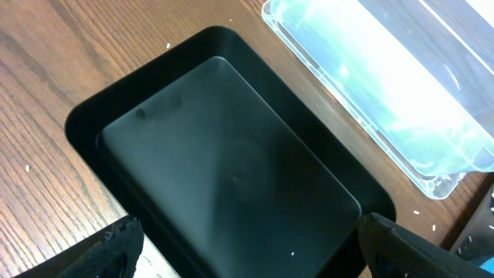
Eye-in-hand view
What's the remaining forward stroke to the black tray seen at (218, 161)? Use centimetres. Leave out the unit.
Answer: 15.1
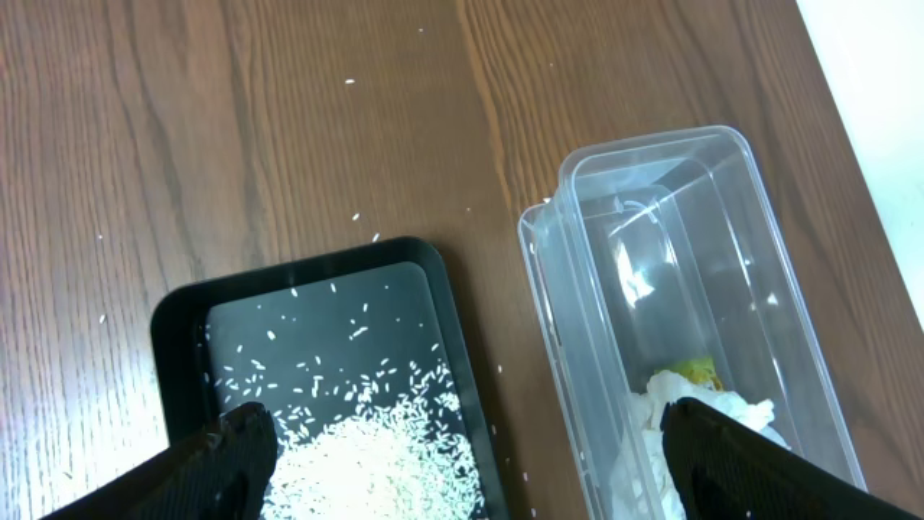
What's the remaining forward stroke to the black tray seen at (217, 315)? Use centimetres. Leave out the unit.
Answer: 20.3
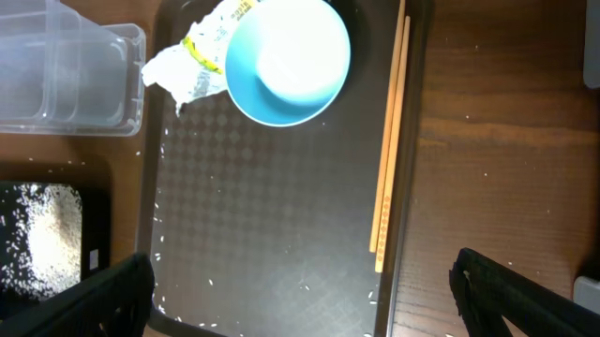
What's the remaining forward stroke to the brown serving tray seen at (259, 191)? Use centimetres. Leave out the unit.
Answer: 21.5
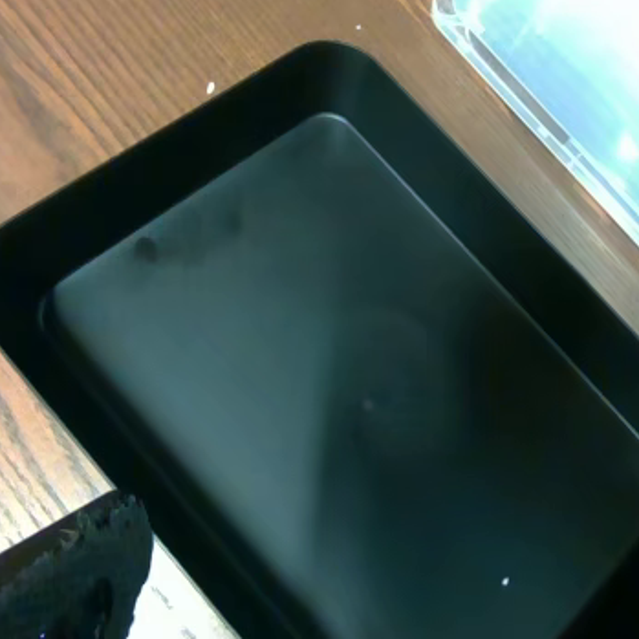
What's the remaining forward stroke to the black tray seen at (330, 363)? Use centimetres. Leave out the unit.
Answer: 15.0
